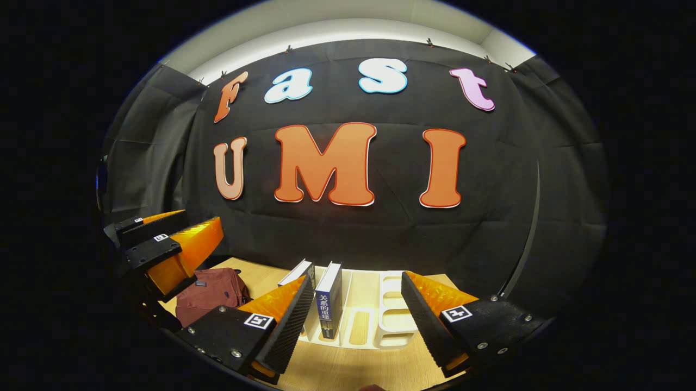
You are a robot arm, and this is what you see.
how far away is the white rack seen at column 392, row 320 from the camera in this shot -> Roughly 27.4 cm
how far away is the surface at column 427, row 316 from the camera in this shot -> Roughly 7.4 cm
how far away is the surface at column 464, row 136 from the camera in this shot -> Roughly 43.6 cm
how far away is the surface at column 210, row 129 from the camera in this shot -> Roughly 61.7 cm
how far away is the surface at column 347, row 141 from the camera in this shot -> Roughly 50.8 cm
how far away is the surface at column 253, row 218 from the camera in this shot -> Roughly 64.6 cm
